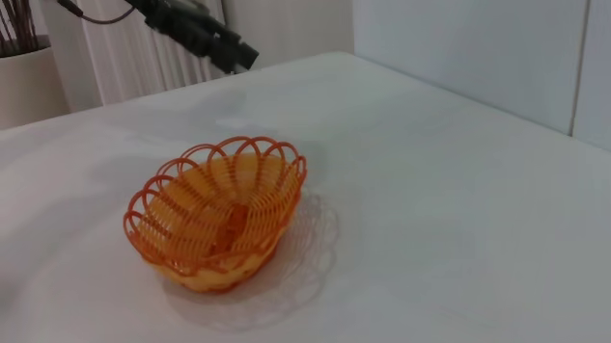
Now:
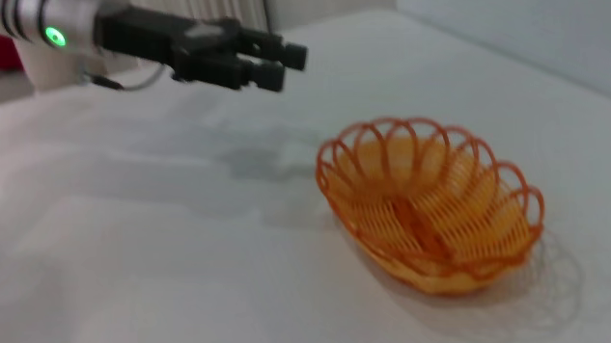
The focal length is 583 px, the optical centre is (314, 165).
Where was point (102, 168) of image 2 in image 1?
[66, 196]
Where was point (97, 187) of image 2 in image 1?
[59, 214]
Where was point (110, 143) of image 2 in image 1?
[75, 174]
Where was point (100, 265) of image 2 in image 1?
[60, 284]
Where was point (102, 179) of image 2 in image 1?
[66, 207]
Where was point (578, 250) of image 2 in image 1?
[521, 262]
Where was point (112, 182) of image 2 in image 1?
[75, 209]
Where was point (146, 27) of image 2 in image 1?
moved
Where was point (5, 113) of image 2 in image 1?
out of view
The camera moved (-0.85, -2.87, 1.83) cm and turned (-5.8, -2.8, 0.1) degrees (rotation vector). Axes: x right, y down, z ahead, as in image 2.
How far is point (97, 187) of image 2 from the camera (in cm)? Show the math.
Same point in image 1: (59, 214)
Lens distortion: small
With the camera's turn undone = (59, 214) rotated by (5.8, 2.8, -0.1) degrees = (93, 155)
Disparity in y = 155 - 187 = -32 px
Pixels from centre = 155 - 165 = -10 px
Depth = (focal length × move down - pixels from centre × move ahead) / disparity = (583 × (-2.87) - (-10) × 1.83) / (-32) = (-1673.21 - (-18.3)) / (-32) = -1654.91 / (-32) = 51.7 cm
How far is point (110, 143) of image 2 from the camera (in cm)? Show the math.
Same point in image 1: (75, 174)
Lens distortion: small
With the camera's turn undone = (75, 174) rotated by (5.8, 2.8, -0.1) degrees = (107, 116)
Disparity in y = 116 - 143 = -27 px
Pixels from centre = 116 - 165 = -49 px
Depth = (focal length × move down - pixels from centre × move ahead) / disparity = (583 × (-2.87) - (-49) × 1.83) / (-27) = (-1673.21 - (-89.67)) / (-27) = -1583.54 / (-27) = 58.6 cm
